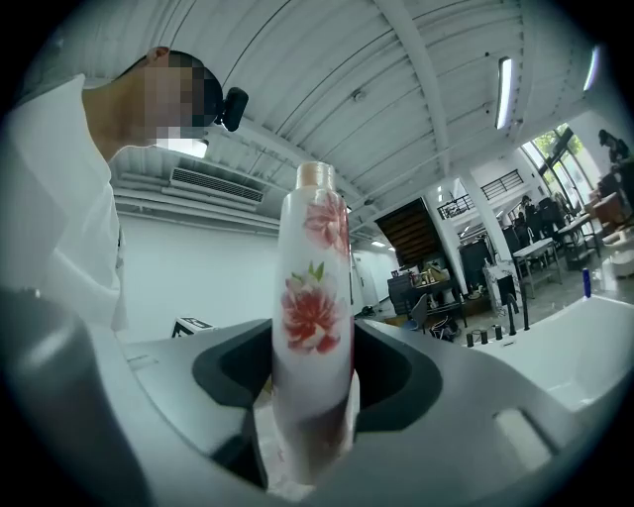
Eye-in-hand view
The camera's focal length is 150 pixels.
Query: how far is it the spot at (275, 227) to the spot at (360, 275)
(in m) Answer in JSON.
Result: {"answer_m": 3.46}
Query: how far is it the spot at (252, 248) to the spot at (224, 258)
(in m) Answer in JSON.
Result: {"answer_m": 0.56}
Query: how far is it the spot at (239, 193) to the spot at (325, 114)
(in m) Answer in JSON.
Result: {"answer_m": 1.50}
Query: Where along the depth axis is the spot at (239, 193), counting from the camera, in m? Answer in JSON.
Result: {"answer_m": 1.89}
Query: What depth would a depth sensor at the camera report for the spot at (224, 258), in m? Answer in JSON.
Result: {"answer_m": 2.21}
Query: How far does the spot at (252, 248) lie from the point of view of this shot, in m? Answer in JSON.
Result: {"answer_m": 2.64}
